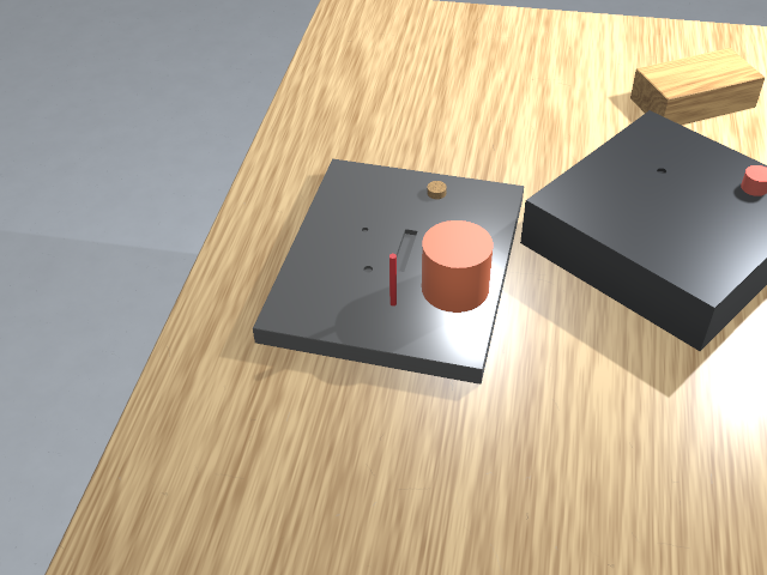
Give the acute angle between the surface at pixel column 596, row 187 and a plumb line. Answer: about 90°
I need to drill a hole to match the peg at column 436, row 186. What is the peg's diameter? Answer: about 0.7 in
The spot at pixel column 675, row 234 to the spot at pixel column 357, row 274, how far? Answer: about 9.8 in
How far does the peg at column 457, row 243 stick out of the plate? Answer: about 1.9 in
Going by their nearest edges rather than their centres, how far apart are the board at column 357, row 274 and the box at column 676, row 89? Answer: about 7.0 in
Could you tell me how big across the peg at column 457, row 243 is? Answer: about 2.1 in
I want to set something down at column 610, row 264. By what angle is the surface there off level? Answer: about 90°
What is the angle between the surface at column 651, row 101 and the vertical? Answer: about 0°
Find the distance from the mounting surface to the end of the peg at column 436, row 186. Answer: about 0.3 in
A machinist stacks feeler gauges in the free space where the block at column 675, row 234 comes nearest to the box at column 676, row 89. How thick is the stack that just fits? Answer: about 1.7 in
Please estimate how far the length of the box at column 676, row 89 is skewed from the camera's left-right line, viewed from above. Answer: about 20°
